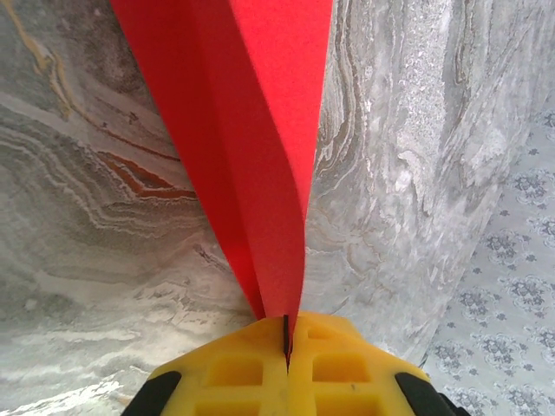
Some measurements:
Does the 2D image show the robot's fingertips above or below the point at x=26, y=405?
above
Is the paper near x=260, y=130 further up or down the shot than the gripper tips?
up
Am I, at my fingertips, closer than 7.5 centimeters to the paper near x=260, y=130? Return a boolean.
true
